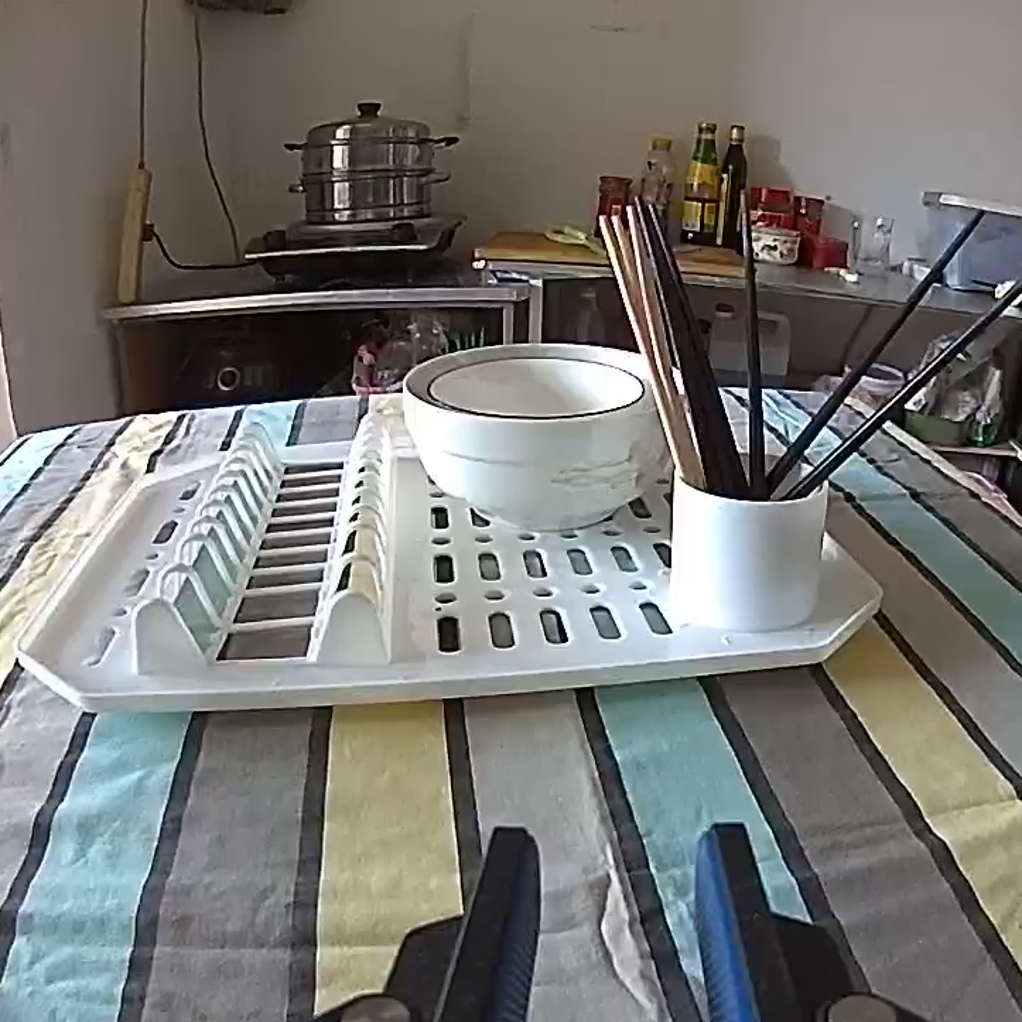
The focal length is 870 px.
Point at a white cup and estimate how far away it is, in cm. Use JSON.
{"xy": [749, 554], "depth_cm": 35.4}
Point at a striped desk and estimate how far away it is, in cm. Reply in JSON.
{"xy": [400, 816], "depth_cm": 27.9}
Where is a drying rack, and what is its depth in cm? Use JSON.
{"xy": [485, 632], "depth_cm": 36.8}
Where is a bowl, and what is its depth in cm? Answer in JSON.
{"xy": [535, 427], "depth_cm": 39.5}
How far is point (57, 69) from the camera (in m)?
0.913
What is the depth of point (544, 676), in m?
0.330
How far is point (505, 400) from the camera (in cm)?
48.7
